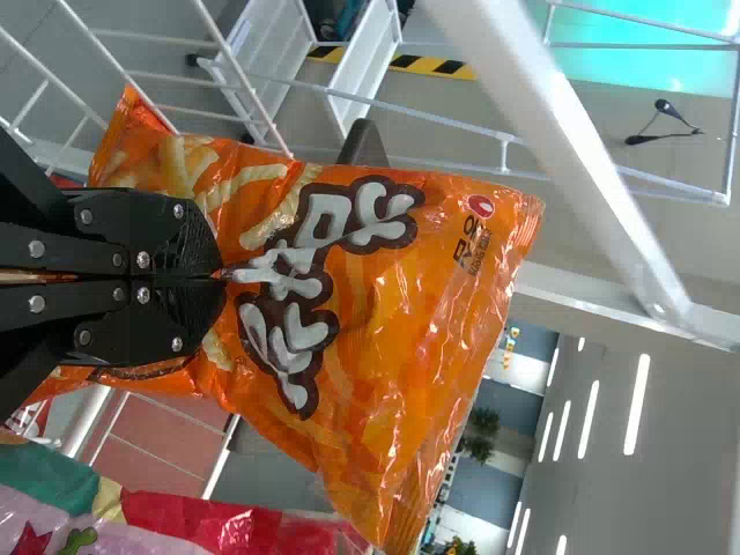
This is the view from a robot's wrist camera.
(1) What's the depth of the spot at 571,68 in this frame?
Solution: It's 1.61 meters away.
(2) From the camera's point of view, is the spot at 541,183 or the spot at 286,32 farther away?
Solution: The spot at 286,32, by depth.
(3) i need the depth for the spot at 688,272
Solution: I'd estimate 1.27 meters.
